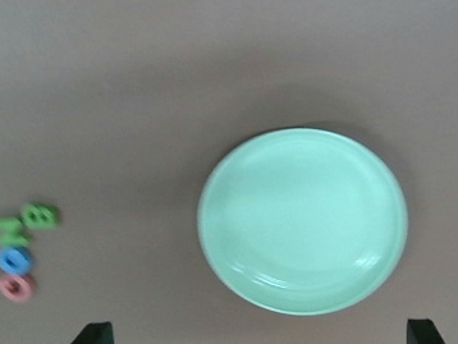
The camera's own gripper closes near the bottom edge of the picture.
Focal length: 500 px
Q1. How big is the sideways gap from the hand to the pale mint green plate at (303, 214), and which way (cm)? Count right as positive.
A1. 2.4

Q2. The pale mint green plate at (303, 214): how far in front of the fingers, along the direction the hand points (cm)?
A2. 33.1

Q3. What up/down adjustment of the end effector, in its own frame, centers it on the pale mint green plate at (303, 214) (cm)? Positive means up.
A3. -4.4

